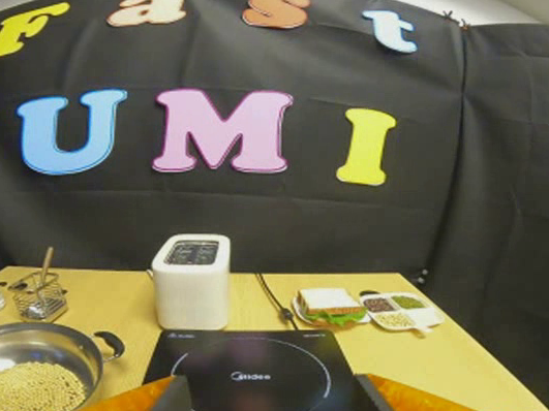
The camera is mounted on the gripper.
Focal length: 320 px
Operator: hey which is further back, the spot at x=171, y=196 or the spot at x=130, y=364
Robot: The spot at x=171, y=196.
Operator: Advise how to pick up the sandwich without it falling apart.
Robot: Grip it gently from both sides and keep it level so the filling stays in.
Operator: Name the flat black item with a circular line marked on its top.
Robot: It is an electric cooktop, likely an induction one.
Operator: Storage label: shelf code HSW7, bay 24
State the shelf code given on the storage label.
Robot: The shelf code is HSW7.
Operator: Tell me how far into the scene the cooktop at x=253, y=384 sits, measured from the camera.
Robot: 32.6 centimetres.
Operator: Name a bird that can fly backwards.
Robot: The hummingbird
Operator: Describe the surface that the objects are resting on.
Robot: A light wooden table
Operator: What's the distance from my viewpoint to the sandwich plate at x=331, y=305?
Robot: 54.7 centimetres.
